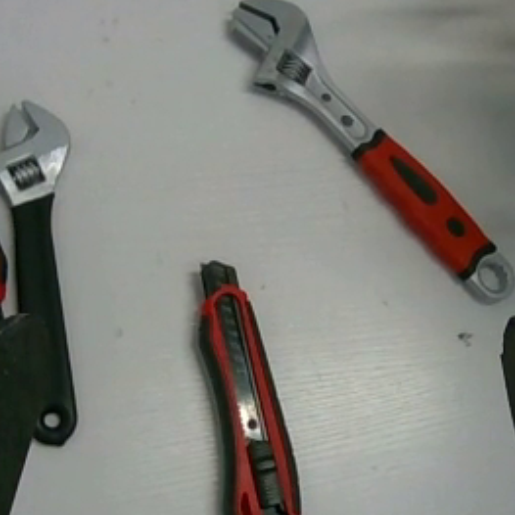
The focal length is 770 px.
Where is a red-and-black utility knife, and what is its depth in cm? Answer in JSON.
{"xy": [263, 482], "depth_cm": 38.5}
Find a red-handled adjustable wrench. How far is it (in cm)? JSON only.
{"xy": [271, 26], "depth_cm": 49.0}
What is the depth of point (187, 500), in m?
0.388
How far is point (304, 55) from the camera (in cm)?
49.0
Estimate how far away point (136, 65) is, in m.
0.467
